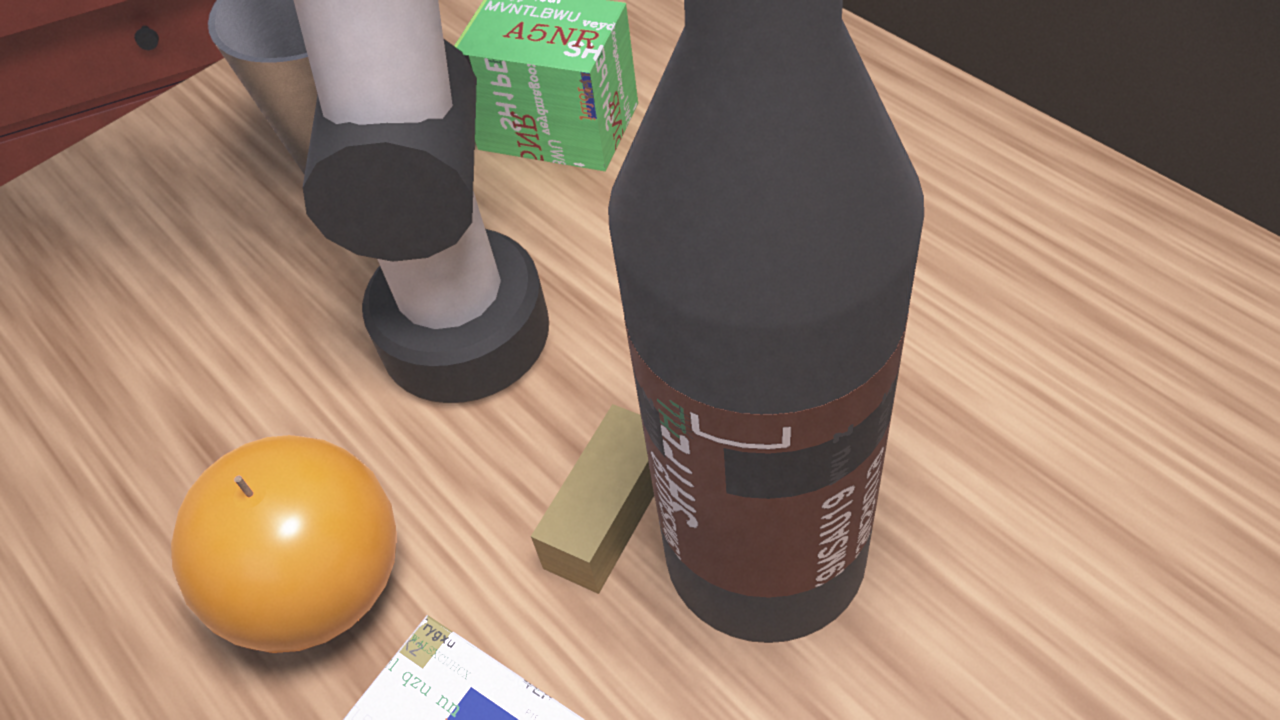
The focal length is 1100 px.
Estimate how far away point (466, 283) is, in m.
0.432
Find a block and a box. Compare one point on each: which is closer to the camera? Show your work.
Block: pixel (598, 504), depth ≈ 40.2 cm
Box: pixel (552, 79), depth ≈ 50.2 cm
Comparison: 40.2 < 50.2
Closer: block
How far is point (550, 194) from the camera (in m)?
0.536
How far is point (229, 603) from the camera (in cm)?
36.1
